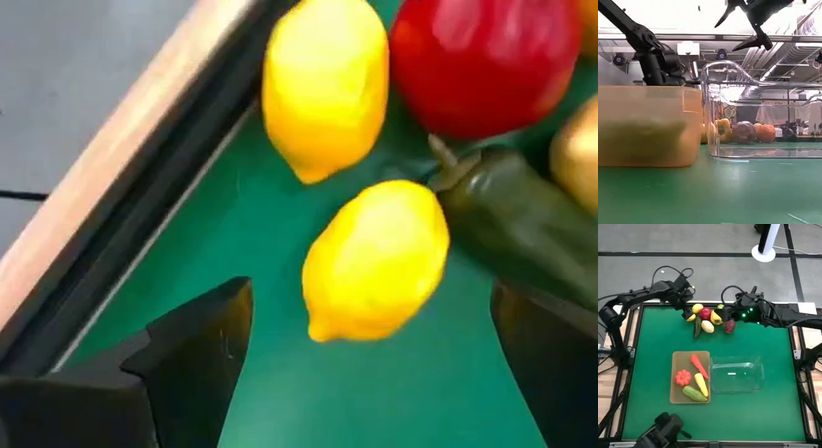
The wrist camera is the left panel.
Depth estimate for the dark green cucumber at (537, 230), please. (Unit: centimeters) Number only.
14.7
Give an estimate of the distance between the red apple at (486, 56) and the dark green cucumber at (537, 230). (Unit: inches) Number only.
2.7
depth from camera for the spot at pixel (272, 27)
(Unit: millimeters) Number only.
168
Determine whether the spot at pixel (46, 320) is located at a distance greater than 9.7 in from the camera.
No
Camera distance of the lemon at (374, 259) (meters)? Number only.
0.136
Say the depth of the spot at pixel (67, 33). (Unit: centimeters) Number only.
105.8
